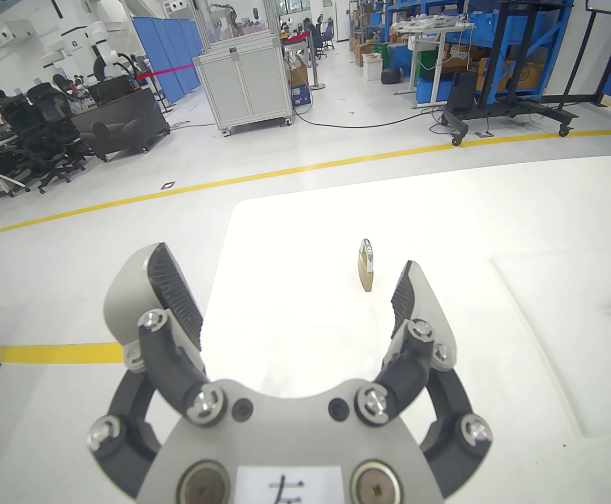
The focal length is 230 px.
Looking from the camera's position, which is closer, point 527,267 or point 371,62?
point 527,267

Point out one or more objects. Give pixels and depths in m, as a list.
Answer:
- lock (366, 271): 0.260 m

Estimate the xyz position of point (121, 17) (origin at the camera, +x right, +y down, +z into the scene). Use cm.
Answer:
(-319.4, -426.2, 363.5)

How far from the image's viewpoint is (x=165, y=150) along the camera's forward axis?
115.44 inches

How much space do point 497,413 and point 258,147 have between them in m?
2.701

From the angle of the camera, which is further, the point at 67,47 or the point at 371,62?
the point at 371,62

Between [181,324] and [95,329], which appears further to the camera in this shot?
[95,329]

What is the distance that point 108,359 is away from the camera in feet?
3.332

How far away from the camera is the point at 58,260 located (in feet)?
5.509

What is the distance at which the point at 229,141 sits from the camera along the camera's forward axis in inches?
108.24

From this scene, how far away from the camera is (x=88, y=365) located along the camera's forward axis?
1007 mm

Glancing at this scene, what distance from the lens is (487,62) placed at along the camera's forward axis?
6.850ft

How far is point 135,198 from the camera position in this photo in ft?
6.960

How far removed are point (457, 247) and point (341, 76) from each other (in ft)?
17.271

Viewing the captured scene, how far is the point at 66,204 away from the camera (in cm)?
236.0

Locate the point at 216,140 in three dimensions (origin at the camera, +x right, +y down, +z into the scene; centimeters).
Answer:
(-101.3, -141.0, 283.9)

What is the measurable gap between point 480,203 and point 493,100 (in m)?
2.716

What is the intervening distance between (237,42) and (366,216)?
306.2 cm
